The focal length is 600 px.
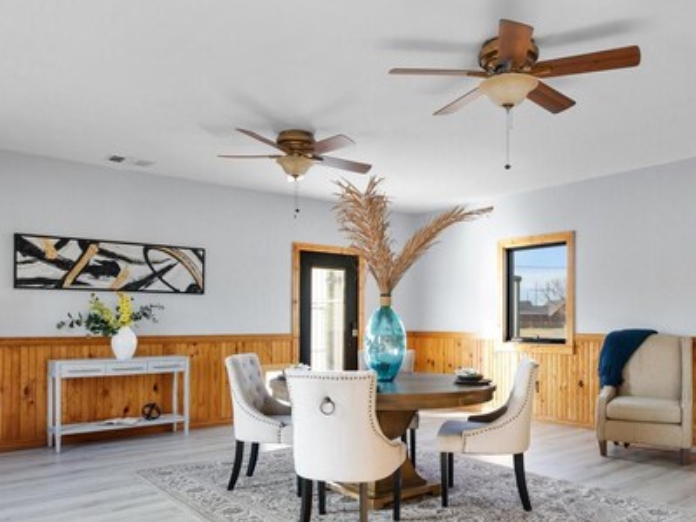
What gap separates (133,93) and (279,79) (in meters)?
1.00

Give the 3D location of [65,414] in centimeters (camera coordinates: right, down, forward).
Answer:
(-258, 142, 553)

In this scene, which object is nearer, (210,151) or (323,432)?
(323,432)

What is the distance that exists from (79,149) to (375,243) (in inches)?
125

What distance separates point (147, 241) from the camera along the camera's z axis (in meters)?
6.10

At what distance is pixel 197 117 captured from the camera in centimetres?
441

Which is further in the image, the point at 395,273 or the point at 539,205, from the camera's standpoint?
the point at 539,205

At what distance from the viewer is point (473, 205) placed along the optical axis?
7.39m

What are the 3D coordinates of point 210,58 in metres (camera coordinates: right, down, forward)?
(-0.76, -1.11, 3.42)

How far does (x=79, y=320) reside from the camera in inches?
222

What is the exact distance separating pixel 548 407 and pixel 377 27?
4.75 m

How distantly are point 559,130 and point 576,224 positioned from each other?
2010mm

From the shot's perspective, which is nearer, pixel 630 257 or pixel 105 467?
pixel 105 467

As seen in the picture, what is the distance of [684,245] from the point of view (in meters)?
5.34

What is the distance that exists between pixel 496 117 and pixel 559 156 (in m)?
1.28

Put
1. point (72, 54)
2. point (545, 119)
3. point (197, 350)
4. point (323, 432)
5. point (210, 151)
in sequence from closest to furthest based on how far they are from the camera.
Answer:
1. point (323, 432)
2. point (72, 54)
3. point (545, 119)
4. point (210, 151)
5. point (197, 350)

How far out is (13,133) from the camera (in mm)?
4904

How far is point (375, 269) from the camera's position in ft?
11.8

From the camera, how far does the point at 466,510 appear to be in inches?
133

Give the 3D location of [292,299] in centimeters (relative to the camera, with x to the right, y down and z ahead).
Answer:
(-65, 46, 703)

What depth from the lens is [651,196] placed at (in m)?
5.62

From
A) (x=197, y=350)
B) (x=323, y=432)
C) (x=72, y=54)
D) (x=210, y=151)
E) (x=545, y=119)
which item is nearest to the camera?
(x=323, y=432)

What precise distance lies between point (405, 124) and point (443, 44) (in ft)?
4.42
